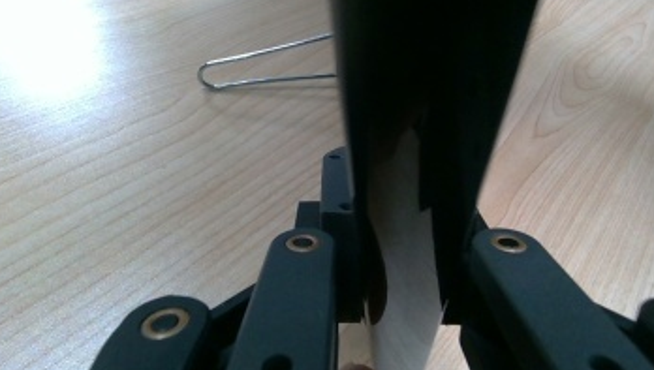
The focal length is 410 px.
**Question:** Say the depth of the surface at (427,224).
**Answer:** ~6.3 cm

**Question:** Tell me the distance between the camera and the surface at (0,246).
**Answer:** ~13.5 cm

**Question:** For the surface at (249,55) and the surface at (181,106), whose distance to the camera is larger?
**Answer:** the surface at (249,55)

